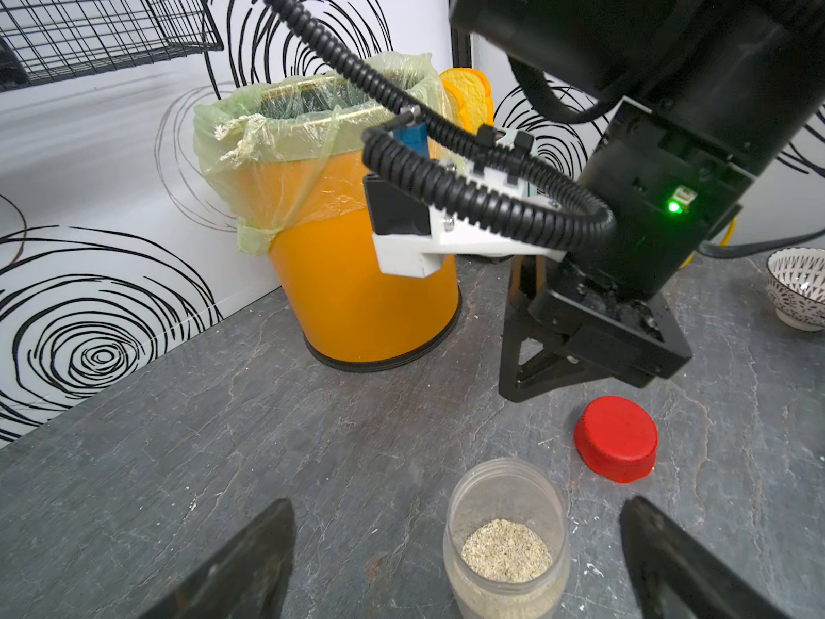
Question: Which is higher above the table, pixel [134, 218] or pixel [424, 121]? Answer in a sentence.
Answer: It's pixel [424, 121].

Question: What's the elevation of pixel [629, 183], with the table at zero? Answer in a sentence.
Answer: Its height is 270 millimetres.

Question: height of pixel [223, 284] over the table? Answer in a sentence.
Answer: Its height is 26 millimetres.

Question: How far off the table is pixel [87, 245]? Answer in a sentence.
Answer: Its height is 144 millimetres.

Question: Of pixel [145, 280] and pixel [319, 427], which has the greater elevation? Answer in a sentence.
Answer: It's pixel [145, 280].

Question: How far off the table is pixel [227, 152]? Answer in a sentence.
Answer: Its height is 253 millimetres.

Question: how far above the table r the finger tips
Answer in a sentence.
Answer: I'd estimate 225 millimetres.

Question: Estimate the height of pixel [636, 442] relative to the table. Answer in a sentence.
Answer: It's 30 millimetres up.

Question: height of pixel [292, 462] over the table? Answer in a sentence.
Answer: It's 0 millimetres up.

